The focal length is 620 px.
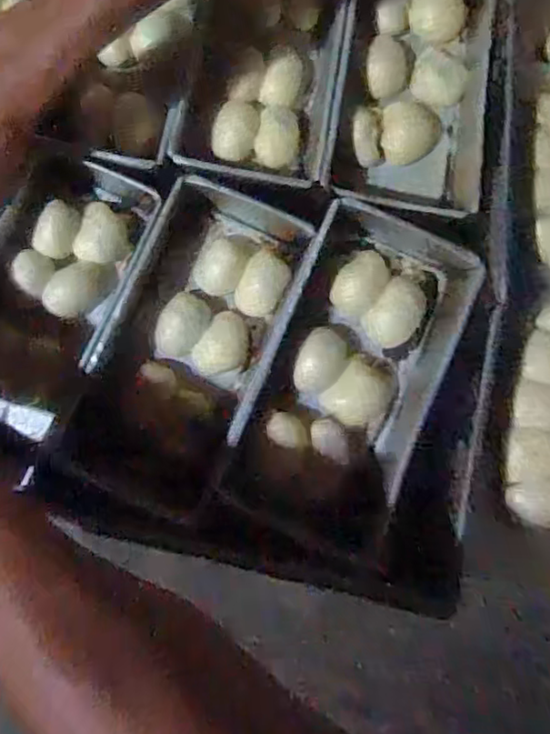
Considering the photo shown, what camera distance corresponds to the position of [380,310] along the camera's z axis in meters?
0.417

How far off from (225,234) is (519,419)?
22.2 centimetres

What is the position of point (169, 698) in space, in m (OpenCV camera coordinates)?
(-0.041, 0.114, 0.260)

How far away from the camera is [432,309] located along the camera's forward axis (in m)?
0.436

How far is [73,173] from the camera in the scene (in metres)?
0.406

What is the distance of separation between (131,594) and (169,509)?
0.104 m

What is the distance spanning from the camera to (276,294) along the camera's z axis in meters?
0.416

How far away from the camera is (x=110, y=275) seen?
42.9 centimetres

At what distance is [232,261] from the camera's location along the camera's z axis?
1.331 feet

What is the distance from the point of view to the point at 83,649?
10.20 inches

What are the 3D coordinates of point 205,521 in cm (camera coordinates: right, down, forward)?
(-4.3, 8.3, 39.2)

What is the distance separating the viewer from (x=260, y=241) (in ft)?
1.414

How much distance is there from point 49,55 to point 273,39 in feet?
0.694

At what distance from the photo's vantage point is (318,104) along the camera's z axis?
0.432 metres

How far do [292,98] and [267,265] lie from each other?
0.124 metres

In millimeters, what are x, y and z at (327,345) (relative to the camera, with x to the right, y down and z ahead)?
(31, -18, 407)
